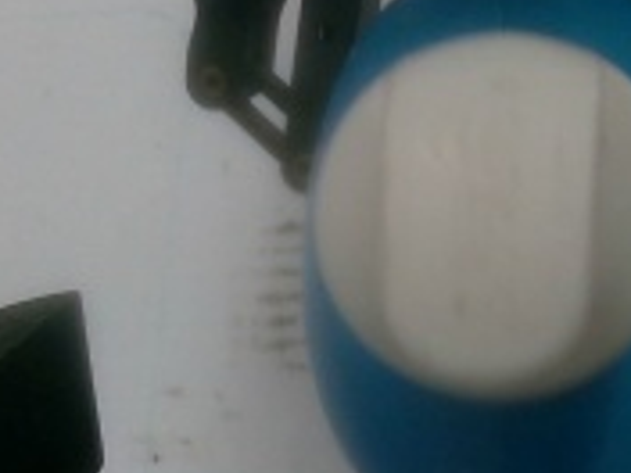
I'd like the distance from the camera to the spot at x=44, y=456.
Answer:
around 8.3 cm
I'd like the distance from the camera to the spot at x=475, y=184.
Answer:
around 6.1 cm
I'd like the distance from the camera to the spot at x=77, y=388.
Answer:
around 8.9 cm
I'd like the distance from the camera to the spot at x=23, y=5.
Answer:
around 45.0 cm
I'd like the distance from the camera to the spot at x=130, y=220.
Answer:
around 39.8 cm
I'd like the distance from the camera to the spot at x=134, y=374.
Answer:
around 37.6 cm
